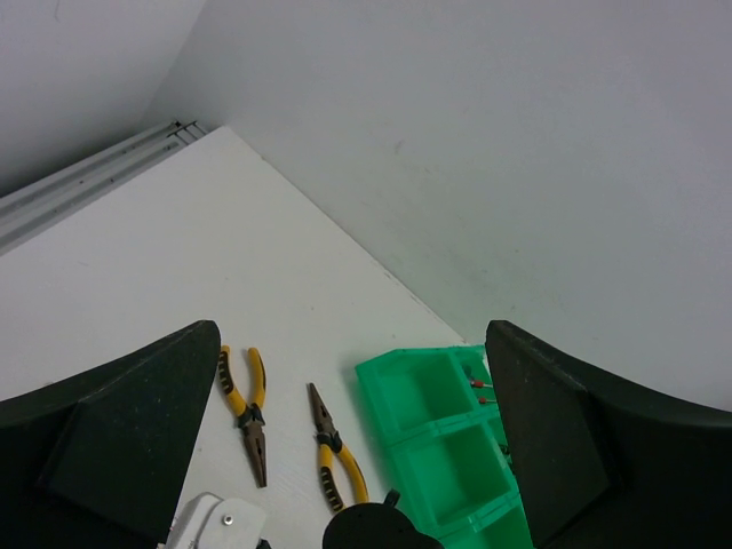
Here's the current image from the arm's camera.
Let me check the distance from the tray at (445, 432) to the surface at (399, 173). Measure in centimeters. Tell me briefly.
Estimated: 44.7 centimetres.

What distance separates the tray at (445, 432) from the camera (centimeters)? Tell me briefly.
Looks like 60.7 centimetres.

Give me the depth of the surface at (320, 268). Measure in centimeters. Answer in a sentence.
The camera is 76.1 centimetres from the surface at (320, 268).

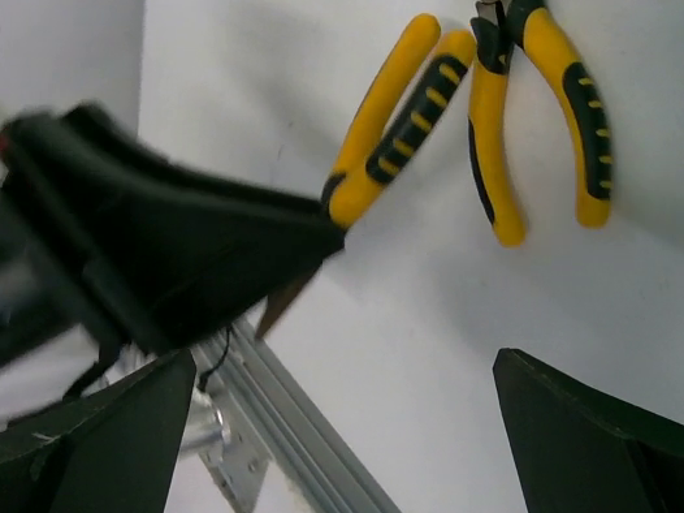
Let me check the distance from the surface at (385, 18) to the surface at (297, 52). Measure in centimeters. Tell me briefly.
Estimated: 7.8 centimetres.

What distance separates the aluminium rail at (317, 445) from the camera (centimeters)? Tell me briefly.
Looks like 37.3 centimetres.

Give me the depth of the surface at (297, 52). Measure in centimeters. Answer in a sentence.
The camera is 32.5 centimetres from the surface at (297, 52).

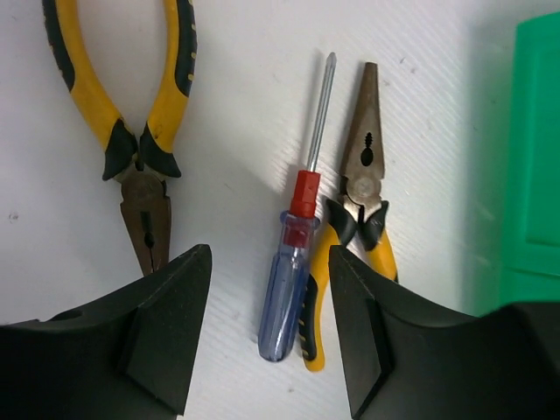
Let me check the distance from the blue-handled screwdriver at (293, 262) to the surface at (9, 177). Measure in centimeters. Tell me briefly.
Estimated: 13.7 centimetres.

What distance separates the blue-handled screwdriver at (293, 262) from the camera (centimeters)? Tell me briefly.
Looks like 17.4 centimetres.

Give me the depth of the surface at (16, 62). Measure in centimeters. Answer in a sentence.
The camera is 14.4 centimetres from the surface at (16, 62).

